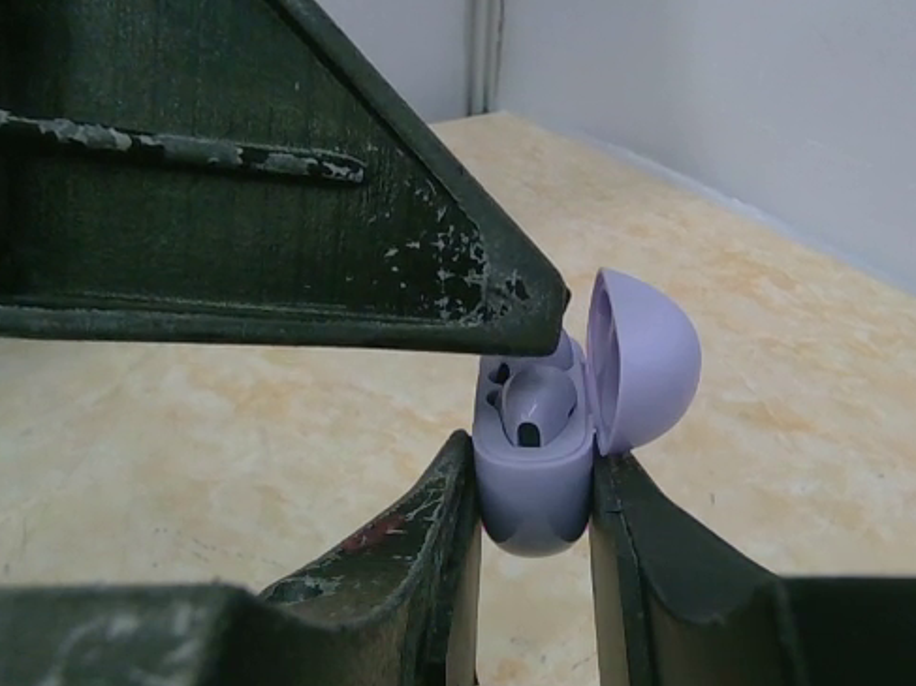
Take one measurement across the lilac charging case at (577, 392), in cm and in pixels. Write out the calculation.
Actual size ~ 4.7 cm
Edge pixels: (482, 506), (661, 294)
Size in the image = sqrt((661 - 482)**2 + (506 - 294)**2) = 277 px
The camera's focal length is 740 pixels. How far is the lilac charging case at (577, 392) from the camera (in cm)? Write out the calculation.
Depth = focal length * actual size / size in the image = 740 * 4.7 / 277 = 12.6 cm
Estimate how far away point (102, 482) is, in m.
0.37
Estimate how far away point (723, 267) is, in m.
0.64
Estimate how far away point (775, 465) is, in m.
0.43
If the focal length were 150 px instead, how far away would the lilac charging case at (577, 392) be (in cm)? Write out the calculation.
Depth = focal length * actual size / size in the image = 150 * 4.7 / 277 = 2.5 cm
